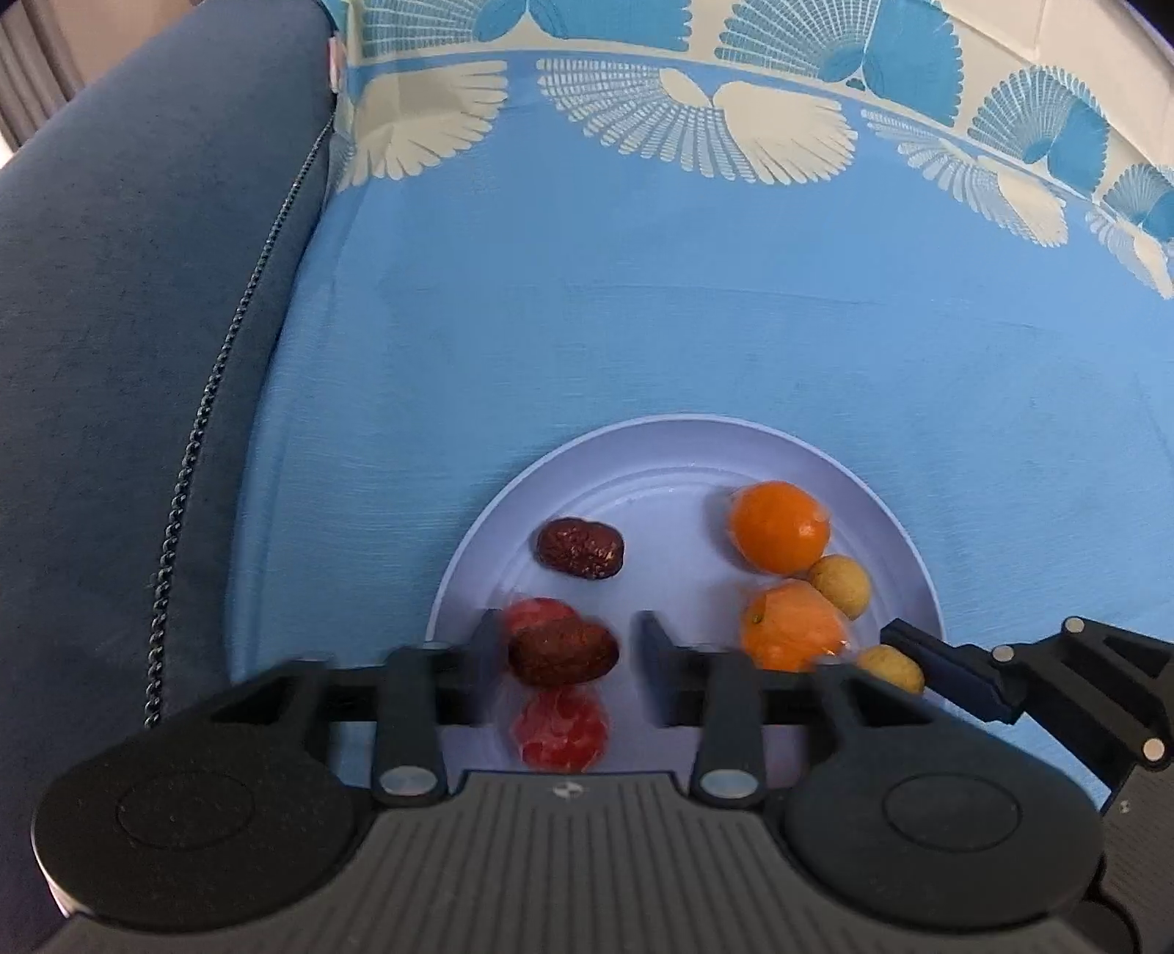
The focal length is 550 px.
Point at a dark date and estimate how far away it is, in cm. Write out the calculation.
Position in the image: (577, 548)
Edge pixels: (536, 538), (623, 557)
Size in pixels = √((623 − 536)² + (557 − 538)²) = 89 px
Real size ≈ 3.3 cm
Depth = focal length × real size ÷ size in pixels = 550 × 3.3 ÷ 89 = 20.4 cm
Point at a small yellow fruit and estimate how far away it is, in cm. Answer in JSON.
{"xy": [837, 577], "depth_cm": 19.1}
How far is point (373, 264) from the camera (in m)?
0.281
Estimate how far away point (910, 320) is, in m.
0.278
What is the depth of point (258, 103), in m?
0.221
